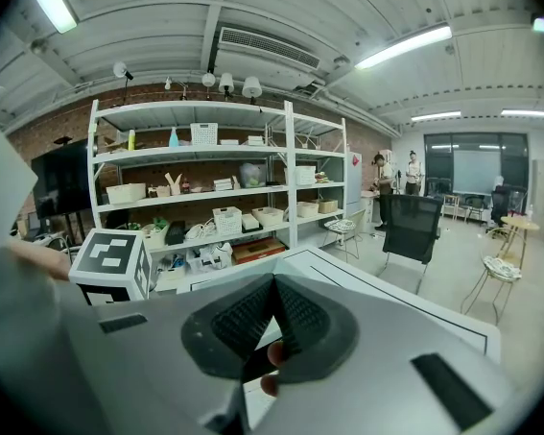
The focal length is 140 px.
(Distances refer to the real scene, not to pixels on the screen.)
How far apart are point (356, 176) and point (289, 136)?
1.454m

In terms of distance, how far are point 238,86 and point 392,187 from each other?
3256 millimetres

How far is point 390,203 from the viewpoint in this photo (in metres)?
1.112

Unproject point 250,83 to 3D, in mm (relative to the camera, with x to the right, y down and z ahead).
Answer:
(-226, -1389, 1141)

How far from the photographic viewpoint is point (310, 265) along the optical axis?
55.5 cm

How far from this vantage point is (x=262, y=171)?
1.514 m

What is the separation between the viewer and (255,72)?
4.499 ft

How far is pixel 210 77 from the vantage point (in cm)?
98.3

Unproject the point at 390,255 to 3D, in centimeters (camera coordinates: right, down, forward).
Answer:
(175.2, 60.6, 179.2)

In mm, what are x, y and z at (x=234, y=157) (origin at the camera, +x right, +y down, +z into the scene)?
(-512, -803, 1833)

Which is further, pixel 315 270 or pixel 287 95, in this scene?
pixel 287 95

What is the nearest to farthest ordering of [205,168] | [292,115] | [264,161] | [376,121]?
[292,115] → [205,168] → [264,161] → [376,121]

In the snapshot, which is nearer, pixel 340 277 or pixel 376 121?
pixel 340 277

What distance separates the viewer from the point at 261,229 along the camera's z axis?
151.9 cm

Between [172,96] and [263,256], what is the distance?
241.0 cm

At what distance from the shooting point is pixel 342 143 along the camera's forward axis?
1866 millimetres

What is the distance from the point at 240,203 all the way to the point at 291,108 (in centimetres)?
138.9

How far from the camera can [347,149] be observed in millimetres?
2247

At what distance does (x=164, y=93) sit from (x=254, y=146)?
1.539 m

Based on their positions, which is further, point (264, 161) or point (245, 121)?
point (264, 161)

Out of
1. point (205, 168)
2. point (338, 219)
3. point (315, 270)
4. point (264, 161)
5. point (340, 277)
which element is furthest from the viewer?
point (338, 219)

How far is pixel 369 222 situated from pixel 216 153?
315.6 centimetres

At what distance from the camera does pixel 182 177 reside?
164.2cm
